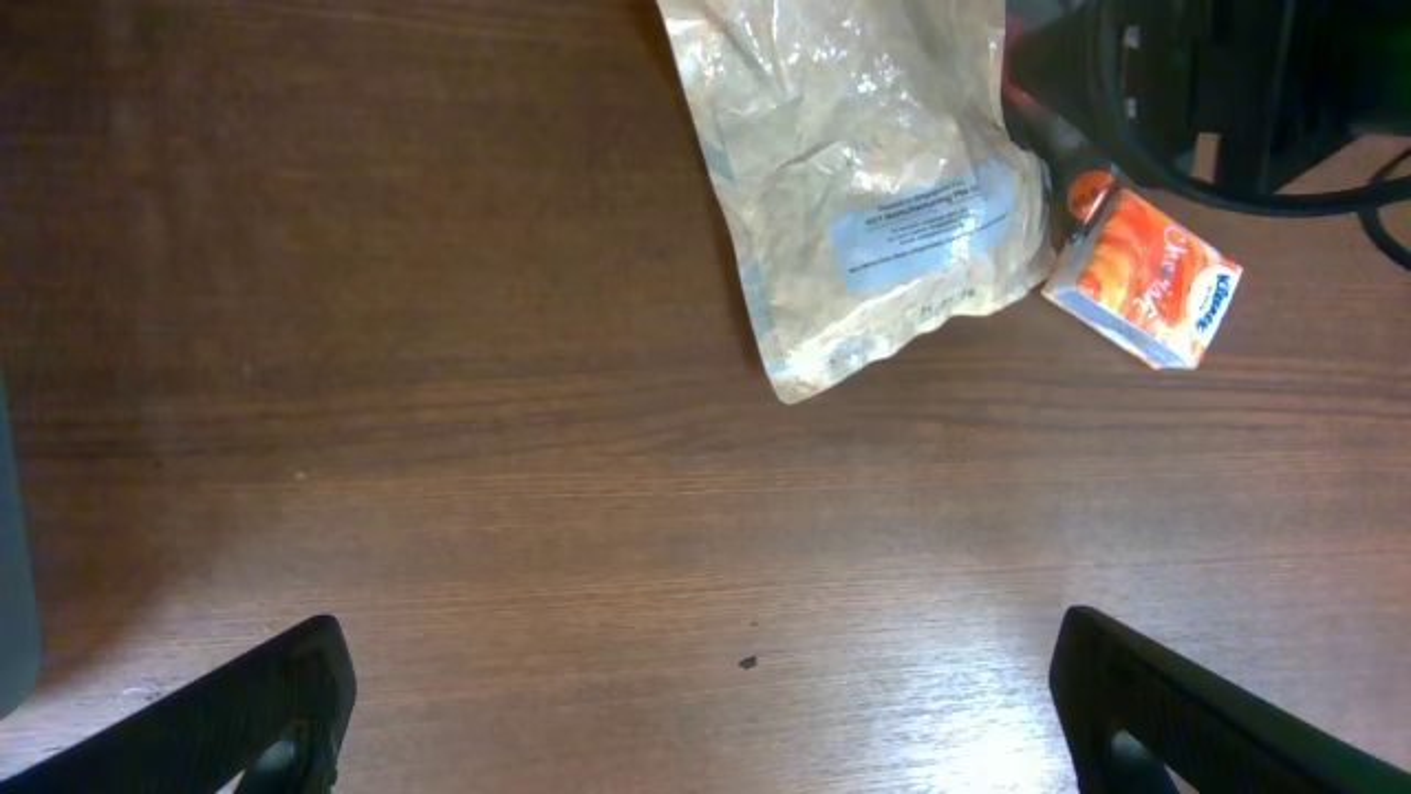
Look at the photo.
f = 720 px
Q: Which direction, right or left, gets the small orange packet over to the pale pouch?
A: left
Q: With an aperture of 11 centimetres, is the gripper wide enough for the small orange packet? True or false?
A: true
